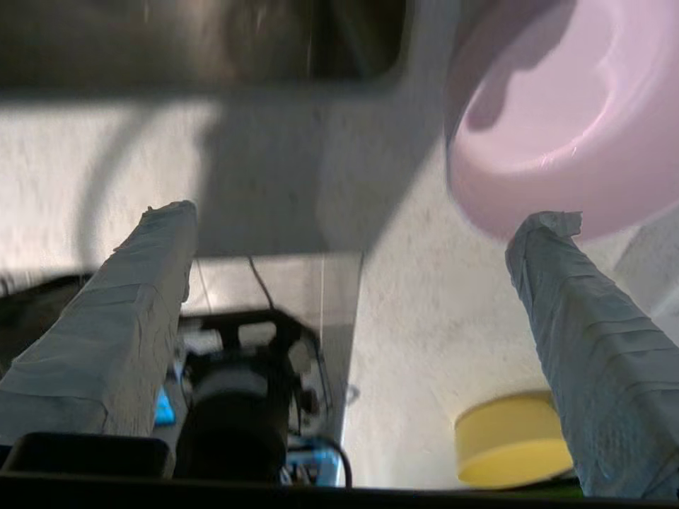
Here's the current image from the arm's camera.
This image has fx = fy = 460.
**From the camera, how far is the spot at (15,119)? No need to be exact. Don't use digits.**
nineteen centimetres

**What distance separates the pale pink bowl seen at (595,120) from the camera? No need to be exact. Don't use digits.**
twenty-two centimetres

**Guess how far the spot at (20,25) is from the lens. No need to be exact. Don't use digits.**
seventeen centimetres

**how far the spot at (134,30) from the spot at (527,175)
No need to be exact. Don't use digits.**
nineteen centimetres

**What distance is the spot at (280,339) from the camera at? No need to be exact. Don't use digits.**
forty-one centimetres

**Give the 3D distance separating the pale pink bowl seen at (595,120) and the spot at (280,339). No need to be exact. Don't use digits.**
twenty-nine centimetres

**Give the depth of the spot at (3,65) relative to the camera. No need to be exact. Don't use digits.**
eighteen centimetres

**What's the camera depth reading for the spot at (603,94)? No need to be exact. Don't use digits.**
twenty-two centimetres

